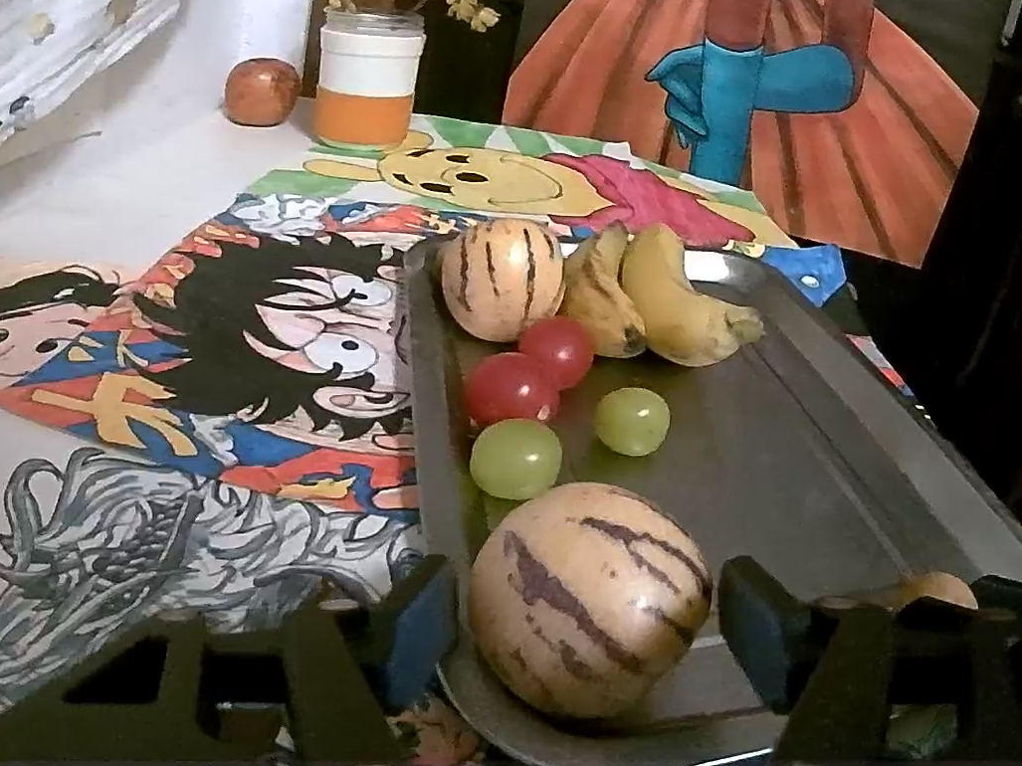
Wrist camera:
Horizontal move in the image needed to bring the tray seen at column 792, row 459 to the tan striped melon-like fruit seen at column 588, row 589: left.
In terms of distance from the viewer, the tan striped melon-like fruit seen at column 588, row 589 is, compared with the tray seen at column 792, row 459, closer.
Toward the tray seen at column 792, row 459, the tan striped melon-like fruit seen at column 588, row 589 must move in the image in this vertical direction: up.
